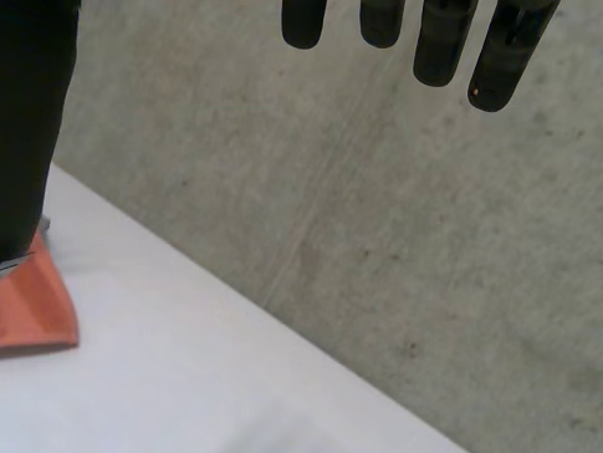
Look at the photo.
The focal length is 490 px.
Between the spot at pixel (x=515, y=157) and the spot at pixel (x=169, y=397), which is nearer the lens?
the spot at pixel (x=169, y=397)
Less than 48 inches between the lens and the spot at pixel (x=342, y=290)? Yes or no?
yes
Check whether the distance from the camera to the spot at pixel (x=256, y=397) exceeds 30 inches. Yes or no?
no
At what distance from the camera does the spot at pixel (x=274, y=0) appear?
27.8 inches
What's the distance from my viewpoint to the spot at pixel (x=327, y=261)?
27.3 inches
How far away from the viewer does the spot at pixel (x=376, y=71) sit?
25.8 inches
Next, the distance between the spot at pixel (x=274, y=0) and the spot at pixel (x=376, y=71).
7.5 inches
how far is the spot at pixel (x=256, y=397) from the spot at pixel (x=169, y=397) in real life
4.0 inches
